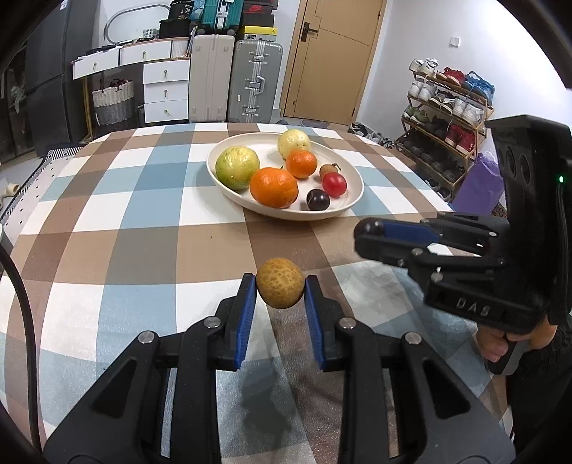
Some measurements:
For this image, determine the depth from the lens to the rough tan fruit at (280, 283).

103 mm.

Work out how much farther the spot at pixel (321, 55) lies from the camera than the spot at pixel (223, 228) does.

2092 mm.

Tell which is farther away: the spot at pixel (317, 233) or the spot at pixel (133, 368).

The spot at pixel (317, 233).

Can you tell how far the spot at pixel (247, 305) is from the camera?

89 mm.

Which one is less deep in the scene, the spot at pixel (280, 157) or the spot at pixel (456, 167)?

The spot at pixel (280, 157).

